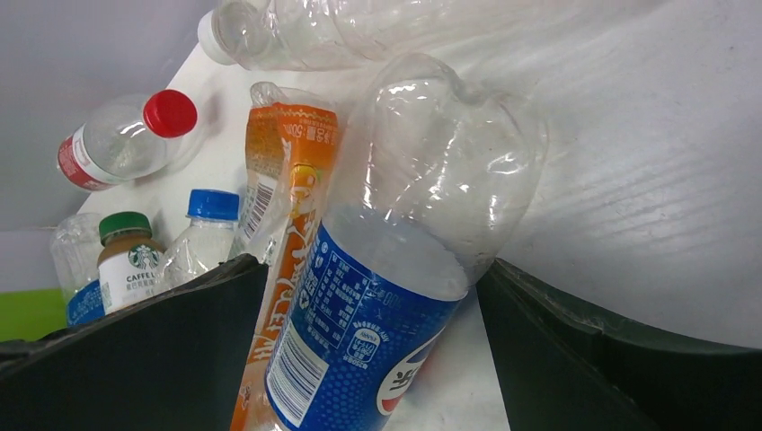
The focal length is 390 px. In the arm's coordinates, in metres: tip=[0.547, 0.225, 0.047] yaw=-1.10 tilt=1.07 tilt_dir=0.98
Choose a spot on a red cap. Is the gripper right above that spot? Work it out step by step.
Red cap: pixel (170, 116)
Where the gripper would land: (370, 262)
Gap right in the image: about -0.184 m
Gap up in the image: about 0.087 m
Image right, in the arm's axes = (cos(yaw), sin(yaw)) = (cos(-1.10), sin(-1.10)) = (0.454, -0.891)
Image up, in the arm's axes = (-sin(yaw), cos(yaw)) = (0.891, 0.454)
Move = gap right * image right + gap up * image up = -0.184 * (0.454, -0.891) + 0.087 * (0.891, 0.454) = (-0.006, 0.203) m
New position = tip + move = (0.547, 0.225) + (-0.006, 0.203) = (0.541, 0.428) m
Length of the move = sqrt((-0.006)^2 + 0.203^2) = 0.203 m
Lined up (within 0.02 m)? 0.203 >= 0.02, so no
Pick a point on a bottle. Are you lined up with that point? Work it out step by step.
Bottle: pixel (119, 147)
Where the gripper would land: (370, 262)
Gap right in the image: about -0.255 m
Gap up in the image: about 0.072 m
Image right, in the arm's axes = (cos(yaw), sin(yaw)) = (cos(-1.10), sin(-1.10)) = (0.454, -0.891)
Image up, in the arm's axes = (-sin(yaw), cos(yaw)) = (0.891, 0.454)
Move = gap right * image right + gap up * image up = -0.255 * (0.454, -0.891) + 0.072 * (0.891, 0.454) = (-0.052, 0.260) m
New position = tip + move = (0.547, 0.225) + (-0.052, 0.260) = (0.495, 0.485) m
Length of the move = sqrt((-0.052)^2 + 0.260^2) = 0.265 m
Lined up (within 0.02 m)? 0.265 >= 0.02, so no
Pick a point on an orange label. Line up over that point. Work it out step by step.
Orange label: pixel (308, 125)
Where the gripper would land: (370, 262)
Gap right in the image: about -0.026 m
Gap up in the image: about 0.055 m
Image right, in the arm's axes = (cos(yaw), sin(yaw)) = (cos(-1.10), sin(-1.10)) = (0.454, -0.891)
Image up, in the arm's axes = (-sin(yaw), cos(yaw)) = (0.891, 0.454)
Move = gap right * image right + gap up * image up = -0.026 * (0.454, -0.891) + 0.055 * (0.891, 0.454) = (0.037, 0.048) m
New position = tip + move = (0.547, 0.225) + (0.037, 0.048) = (0.584, 0.273) m
Length of the move = sqrt(0.037^2 + 0.048^2) = 0.061 m
Lined up before the move (within 0.02 m)? 0.061 >= 0.02, so no
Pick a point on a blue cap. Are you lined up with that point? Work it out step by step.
Blue cap: pixel (213, 204)
Where the gripper would land: (370, 262)
Gap right in the image: about -0.133 m
Gap up in the image: about 0.025 m
Image right, in the arm's axes = (cos(yaw), sin(yaw)) = (cos(-1.10), sin(-1.10)) = (0.454, -0.891)
Image up, in the arm's axes = (-sin(yaw), cos(yaw)) = (0.891, 0.454)
Move = gap right * image right + gap up * image up = -0.133 * (0.454, -0.891) + 0.025 * (0.891, 0.454) = (-0.038, 0.130) m
New position = tip + move = (0.547, 0.225) + (-0.038, 0.130) = (0.509, 0.355) m
Length of the move = sqrt((-0.038)^2 + 0.130^2) = 0.135 m
Lined up (within 0.02 m)? 0.135 >= 0.02, so no
